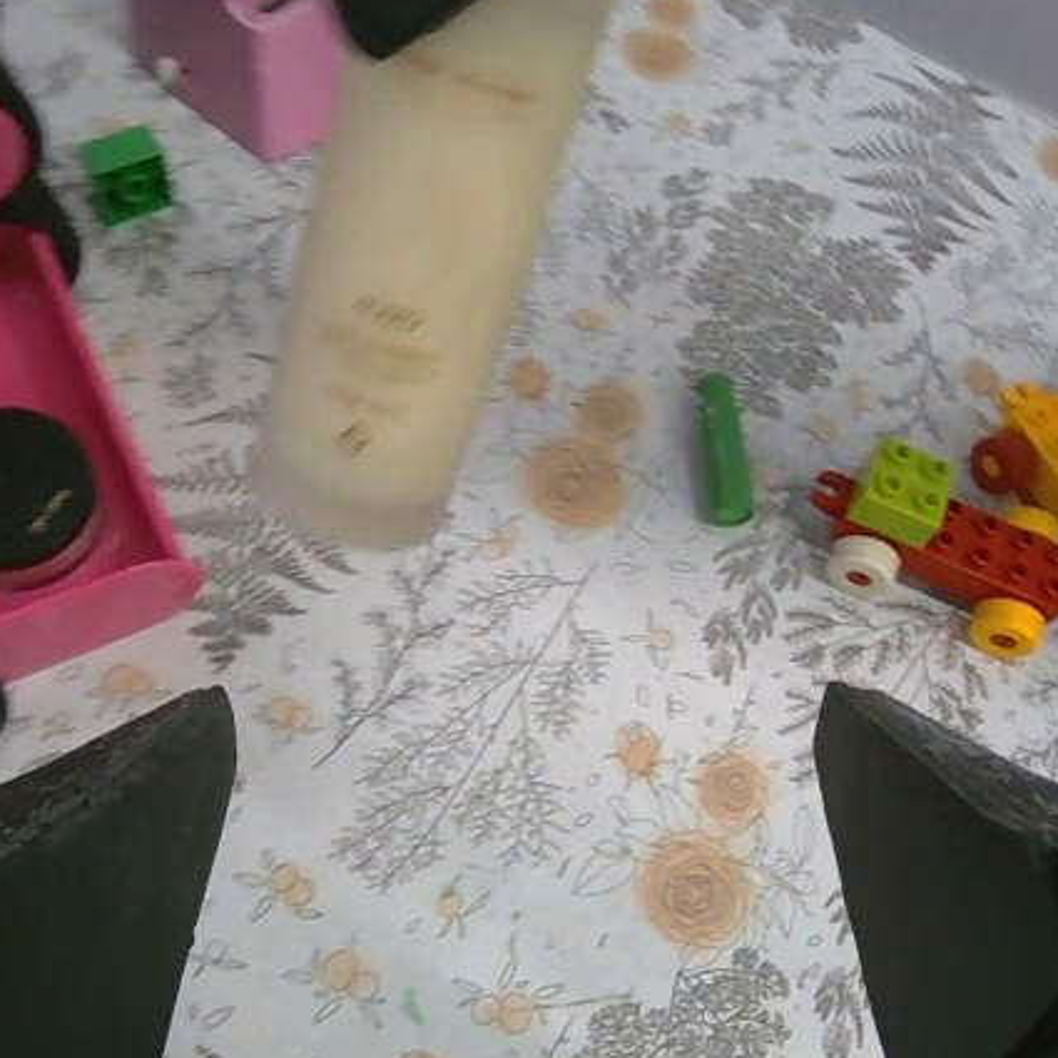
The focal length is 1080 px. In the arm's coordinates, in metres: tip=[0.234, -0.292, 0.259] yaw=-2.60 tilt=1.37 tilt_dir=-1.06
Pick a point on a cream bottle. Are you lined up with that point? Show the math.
Cream bottle: at (454, 125)
Spot straight below the gripper: (430, 973)
Offset right in the image ≈ -0.014 m (measured in the arm's xy plane; from this camera angle, the point appears right of the landing spot)
Offset up in the image ≈ 0.093 m
Image right, in the arm's axes = (cos(yaw), sin(yaw)) = (cos(-2.60), sin(-2.60)) = (-0.857, -0.516)
Image up, in the arm's axes = (-sin(yaw), cos(yaw)) = (0.516, -0.857)
Move = offset right · image right + offset up · image up = -0.014 · (-0.857, -0.516) + 0.093 · (0.516, -0.857) = (0.060, -0.072) m
Goal = tip + move = (0.234, -0.292) + (0.060, -0.072) = (0.294, -0.364) m
Length of the move = √(0.060² + (-0.072)²) = 0.094 m
Lined up (within 0.02 m)? 0.094 ≥ 0.02, so no
